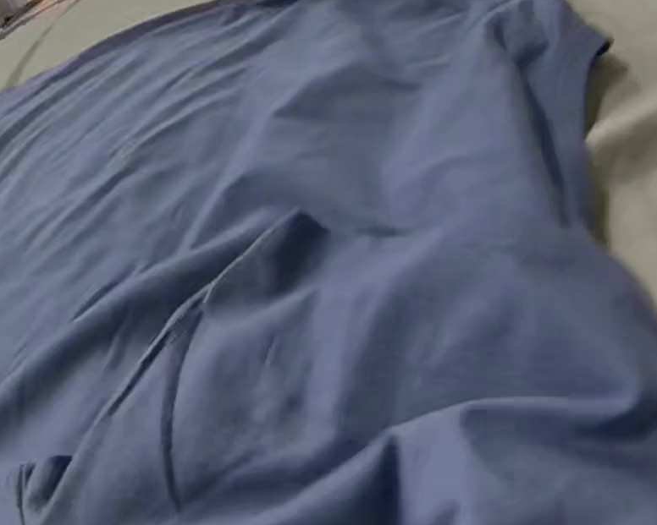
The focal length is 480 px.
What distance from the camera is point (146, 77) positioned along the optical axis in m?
0.37

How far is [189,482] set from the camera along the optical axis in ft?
0.44

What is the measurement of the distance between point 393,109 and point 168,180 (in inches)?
4.63

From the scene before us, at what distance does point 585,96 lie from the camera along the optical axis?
8.51 inches

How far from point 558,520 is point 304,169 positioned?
171mm

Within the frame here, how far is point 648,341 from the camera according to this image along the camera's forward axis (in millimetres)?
108

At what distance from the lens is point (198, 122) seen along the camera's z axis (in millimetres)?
284

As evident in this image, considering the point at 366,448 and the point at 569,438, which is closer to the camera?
the point at 569,438

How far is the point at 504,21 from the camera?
0.892 ft

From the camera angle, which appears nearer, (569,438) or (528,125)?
(569,438)

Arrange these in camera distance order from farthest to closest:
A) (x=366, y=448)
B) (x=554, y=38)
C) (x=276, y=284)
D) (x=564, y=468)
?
(x=554, y=38) > (x=276, y=284) > (x=366, y=448) > (x=564, y=468)

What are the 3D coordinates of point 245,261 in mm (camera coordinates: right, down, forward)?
(-30, -1, 177)

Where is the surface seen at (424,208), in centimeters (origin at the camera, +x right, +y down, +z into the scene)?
(3.3, -1.9, 16.9)

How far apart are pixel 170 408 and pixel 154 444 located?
0.01 m

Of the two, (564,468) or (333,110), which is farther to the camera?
(333,110)

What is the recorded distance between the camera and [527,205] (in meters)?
0.15

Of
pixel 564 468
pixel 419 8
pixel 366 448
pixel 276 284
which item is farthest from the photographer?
pixel 419 8

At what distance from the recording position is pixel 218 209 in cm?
21.5

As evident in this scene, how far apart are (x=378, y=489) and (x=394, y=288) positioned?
5.9 cm

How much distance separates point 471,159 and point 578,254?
0.06 meters

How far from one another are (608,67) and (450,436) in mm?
253

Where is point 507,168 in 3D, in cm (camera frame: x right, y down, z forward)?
(6.0, -3.5, 16.2)

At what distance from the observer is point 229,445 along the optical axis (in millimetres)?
136
